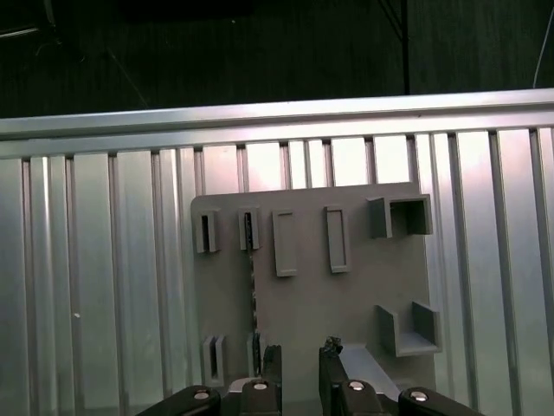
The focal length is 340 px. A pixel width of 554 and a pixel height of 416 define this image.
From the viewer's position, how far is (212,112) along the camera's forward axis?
12.40 inches

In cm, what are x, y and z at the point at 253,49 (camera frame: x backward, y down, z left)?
(-113.7, -54.1, 7.5)

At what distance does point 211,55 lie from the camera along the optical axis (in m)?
1.132

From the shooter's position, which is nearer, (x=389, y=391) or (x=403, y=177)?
(x=389, y=391)

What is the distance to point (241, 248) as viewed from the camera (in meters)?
0.283

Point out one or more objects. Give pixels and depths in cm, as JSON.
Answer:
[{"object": "ribbed aluminium worktop", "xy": [87, 276], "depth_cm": 30.7}]

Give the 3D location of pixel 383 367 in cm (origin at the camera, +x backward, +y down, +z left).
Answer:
(-30.5, 13.8, -9.7)

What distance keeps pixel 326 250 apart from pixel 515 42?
1.326 metres

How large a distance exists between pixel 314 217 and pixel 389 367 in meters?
0.150

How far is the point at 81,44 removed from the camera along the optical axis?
44.25 inches

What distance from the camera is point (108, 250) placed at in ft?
1.012

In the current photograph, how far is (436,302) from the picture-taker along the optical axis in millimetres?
314

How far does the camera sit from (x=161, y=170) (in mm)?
314

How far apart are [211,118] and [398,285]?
0.747 feet

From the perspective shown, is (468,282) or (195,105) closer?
(468,282)

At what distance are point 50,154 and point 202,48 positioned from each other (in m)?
0.960

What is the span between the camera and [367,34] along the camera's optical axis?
3.778 feet

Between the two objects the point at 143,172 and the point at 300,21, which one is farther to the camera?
the point at 300,21
